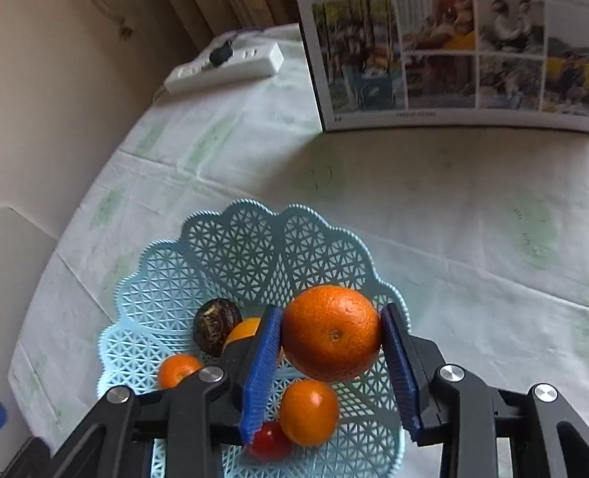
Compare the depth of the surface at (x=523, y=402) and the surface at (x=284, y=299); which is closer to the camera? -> The surface at (x=523, y=402)
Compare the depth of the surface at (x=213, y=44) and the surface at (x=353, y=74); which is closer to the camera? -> The surface at (x=353, y=74)
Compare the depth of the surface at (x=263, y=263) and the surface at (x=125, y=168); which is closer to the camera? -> The surface at (x=263, y=263)
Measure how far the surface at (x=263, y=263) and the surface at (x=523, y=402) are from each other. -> 191 millimetres
